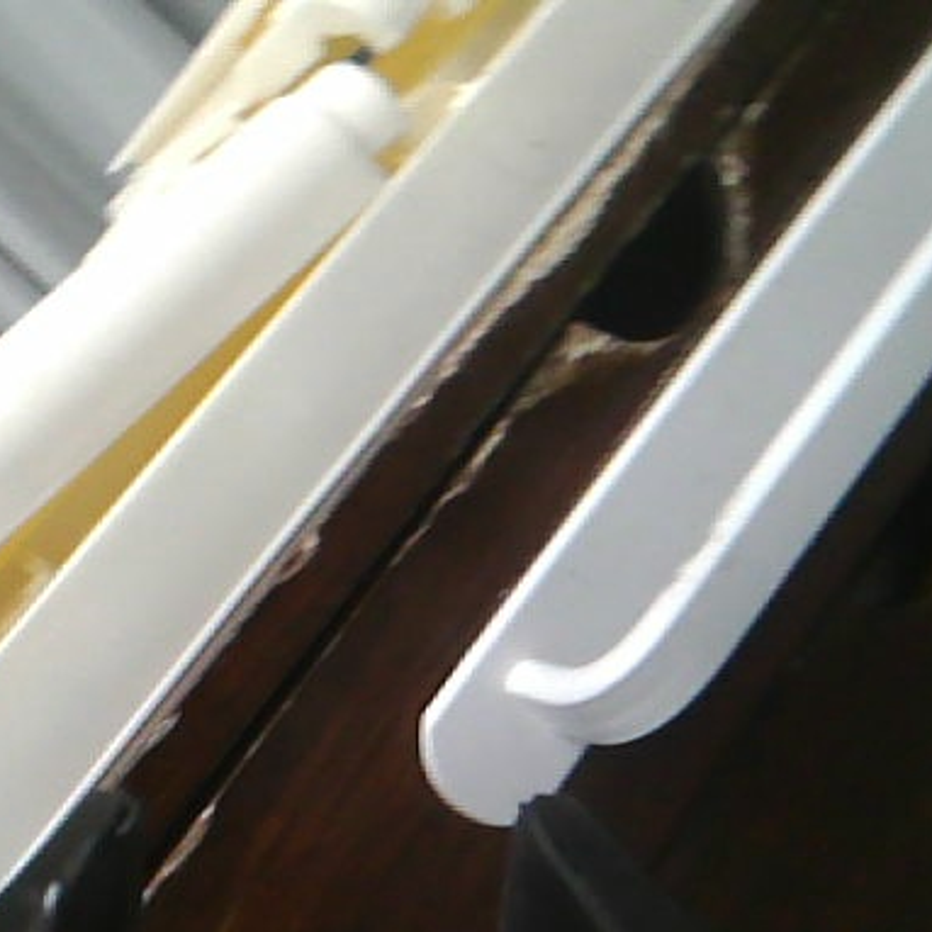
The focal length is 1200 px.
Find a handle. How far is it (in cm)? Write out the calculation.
Location: (723, 485)
Edge pixels: (699, 348), (860, 470)
Span in the image = sqrt((860 - 699)**2 + (470 - 348)**2) = 202 px
Actual span ~ 3.5 cm
Depth = focal length * actual span / span in the image = 1200 * 3.5 / 202 = 20.8 cm
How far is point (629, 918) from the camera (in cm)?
8.9
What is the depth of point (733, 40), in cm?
22.9
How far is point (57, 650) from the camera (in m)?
0.20
